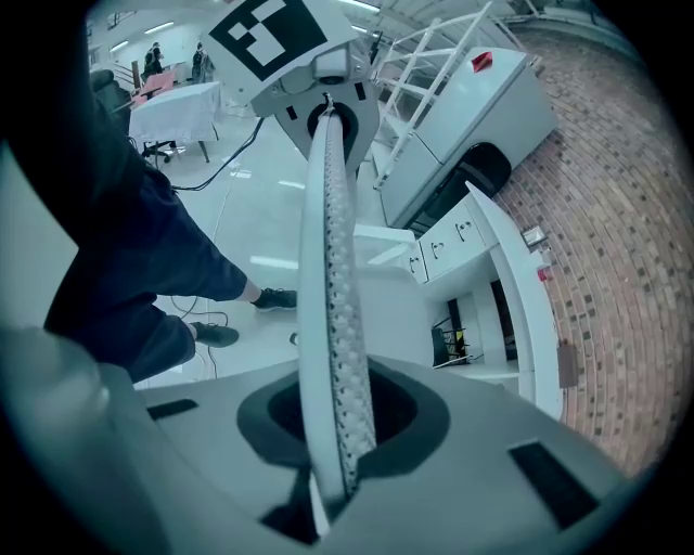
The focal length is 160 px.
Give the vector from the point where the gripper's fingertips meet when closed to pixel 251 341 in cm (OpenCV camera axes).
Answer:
(-44.7, 26.5, 57.8)

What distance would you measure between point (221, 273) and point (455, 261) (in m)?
0.933

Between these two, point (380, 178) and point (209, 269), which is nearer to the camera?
point (209, 269)

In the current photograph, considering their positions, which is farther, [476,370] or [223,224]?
[223,224]

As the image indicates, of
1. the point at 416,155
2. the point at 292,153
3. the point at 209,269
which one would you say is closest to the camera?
the point at 209,269

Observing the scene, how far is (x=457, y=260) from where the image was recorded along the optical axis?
704 millimetres

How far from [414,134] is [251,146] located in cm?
152.7

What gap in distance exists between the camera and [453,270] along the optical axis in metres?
0.729

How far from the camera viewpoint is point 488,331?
2.591 ft

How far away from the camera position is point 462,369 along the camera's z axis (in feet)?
2.302

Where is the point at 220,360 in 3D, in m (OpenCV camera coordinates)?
(-0.584, 0.396, 0.598)

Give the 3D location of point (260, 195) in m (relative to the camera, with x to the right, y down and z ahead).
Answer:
(-0.626, -0.587, 1.048)

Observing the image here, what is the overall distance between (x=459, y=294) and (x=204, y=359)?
5.200 ft

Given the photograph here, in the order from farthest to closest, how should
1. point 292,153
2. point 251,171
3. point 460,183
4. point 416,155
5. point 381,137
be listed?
point 381,137 > point 292,153 > point 251,171 > point 416,155 > point 460,183

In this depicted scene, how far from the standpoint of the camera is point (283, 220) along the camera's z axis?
1.023m

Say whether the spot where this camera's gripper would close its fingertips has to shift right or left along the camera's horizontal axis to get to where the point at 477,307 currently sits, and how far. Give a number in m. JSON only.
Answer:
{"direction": "right", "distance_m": 0.877}

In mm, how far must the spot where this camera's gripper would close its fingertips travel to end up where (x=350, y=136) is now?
193

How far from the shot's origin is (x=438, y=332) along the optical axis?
1020 millimetres

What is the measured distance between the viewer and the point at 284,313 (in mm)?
792

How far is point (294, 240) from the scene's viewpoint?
0.990m

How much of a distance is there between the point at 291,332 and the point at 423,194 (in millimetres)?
1182

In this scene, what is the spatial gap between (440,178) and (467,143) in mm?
271

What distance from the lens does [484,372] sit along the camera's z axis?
0.514 metres

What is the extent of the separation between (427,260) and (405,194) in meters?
0.558

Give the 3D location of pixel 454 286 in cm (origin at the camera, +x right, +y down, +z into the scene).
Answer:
(69.3, 7.1, 92.7)

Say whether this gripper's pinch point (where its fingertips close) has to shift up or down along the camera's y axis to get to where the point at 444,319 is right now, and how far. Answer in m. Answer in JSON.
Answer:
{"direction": "down", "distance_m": 0.289}

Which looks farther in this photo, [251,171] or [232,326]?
[251,171]
